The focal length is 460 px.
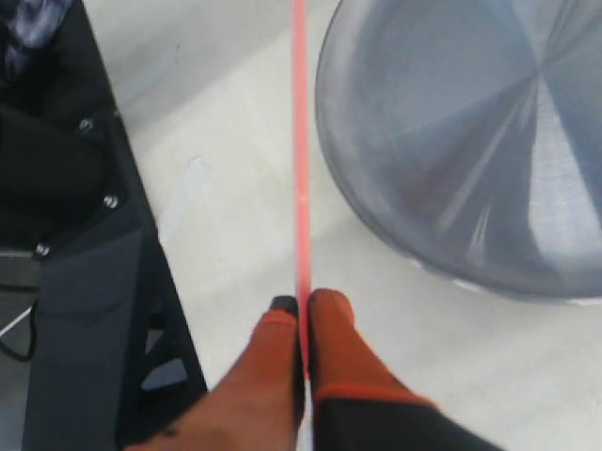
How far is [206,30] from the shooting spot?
37.6 cm

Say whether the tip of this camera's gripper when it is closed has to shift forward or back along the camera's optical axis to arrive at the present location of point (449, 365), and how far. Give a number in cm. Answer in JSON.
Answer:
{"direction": "forward", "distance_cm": 13.3}

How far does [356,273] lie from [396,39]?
15.3 cm

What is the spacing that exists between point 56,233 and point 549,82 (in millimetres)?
353

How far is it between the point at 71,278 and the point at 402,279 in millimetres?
256

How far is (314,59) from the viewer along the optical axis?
330 mm

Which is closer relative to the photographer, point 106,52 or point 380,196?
point 380,196

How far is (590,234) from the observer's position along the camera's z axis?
0.787 ft

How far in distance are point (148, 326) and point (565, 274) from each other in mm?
309

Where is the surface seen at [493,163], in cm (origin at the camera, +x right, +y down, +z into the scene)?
(11.0, -2.4, 26.5)

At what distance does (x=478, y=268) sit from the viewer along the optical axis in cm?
25.2

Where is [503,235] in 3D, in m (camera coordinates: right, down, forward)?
(0.111, 0.016, 0.255)

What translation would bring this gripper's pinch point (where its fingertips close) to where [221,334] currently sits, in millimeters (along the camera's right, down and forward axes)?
(-54, 52, 191)

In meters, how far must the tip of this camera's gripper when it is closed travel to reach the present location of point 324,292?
0.015

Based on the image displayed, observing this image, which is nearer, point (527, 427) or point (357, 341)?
point (357, 341)

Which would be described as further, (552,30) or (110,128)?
(110,128)

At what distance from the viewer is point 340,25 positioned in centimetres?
30.9

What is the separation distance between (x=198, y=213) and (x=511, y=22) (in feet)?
0.782

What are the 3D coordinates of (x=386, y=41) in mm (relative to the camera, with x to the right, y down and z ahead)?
(56, -108, 303)

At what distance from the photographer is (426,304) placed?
0.264 metres

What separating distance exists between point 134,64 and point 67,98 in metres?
0.074

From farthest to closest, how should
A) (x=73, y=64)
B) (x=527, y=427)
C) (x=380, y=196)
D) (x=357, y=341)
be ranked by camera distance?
(x=73, y=64)
(x=380, y=196)
(x=527, y=427)
(x=357, y=341)

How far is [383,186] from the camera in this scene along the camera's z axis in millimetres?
283

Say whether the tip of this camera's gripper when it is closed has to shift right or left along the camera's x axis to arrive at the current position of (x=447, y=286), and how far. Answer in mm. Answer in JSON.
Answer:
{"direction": "right", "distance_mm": 81}

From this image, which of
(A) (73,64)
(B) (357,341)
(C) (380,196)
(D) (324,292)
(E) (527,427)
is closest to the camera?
(B) (357,341)

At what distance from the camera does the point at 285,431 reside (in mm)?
63

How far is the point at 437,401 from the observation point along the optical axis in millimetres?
252
